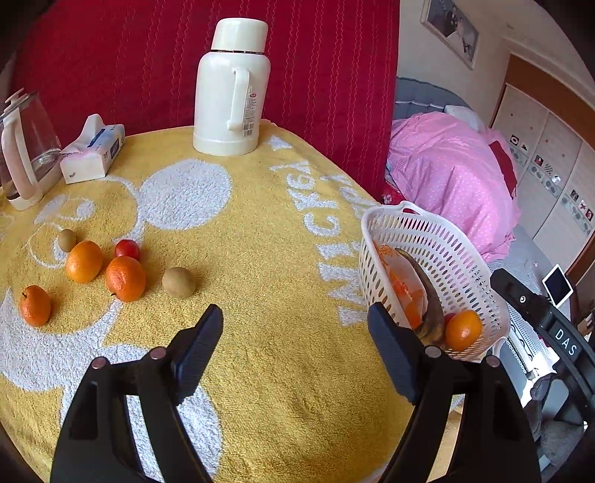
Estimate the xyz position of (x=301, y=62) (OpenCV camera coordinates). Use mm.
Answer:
(23, -693, 663)

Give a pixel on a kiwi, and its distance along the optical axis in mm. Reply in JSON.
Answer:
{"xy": [177, 282], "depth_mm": 167}

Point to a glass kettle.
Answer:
[25,148]

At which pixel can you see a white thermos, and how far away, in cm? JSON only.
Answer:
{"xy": [232, 88], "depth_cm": 27.2}

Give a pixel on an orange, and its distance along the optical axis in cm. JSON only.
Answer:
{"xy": [125, 278], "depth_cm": 14.4}

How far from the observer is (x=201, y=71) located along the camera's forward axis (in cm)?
26.1

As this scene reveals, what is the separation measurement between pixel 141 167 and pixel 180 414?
344mm

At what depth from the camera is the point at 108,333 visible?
0.442 ft

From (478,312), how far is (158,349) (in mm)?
287

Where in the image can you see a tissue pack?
(93, 154)

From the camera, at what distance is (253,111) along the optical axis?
32.9cm

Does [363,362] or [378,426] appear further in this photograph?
[363,362]

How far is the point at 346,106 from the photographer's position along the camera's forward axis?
83.1cm

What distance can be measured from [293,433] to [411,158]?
4.230ft

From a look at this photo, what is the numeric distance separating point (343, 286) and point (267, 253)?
8.4cm

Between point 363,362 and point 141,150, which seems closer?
point 363,362

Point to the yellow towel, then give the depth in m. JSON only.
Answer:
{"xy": [260, 230], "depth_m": 0.255}

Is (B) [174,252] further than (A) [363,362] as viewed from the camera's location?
Yes

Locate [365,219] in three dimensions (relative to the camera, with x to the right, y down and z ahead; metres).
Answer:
(0.058, -0.021, 0.184)

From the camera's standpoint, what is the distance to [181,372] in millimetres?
65

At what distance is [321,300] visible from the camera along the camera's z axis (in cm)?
20.8

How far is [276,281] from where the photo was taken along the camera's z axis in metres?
0.215

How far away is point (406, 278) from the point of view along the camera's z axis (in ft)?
0.548
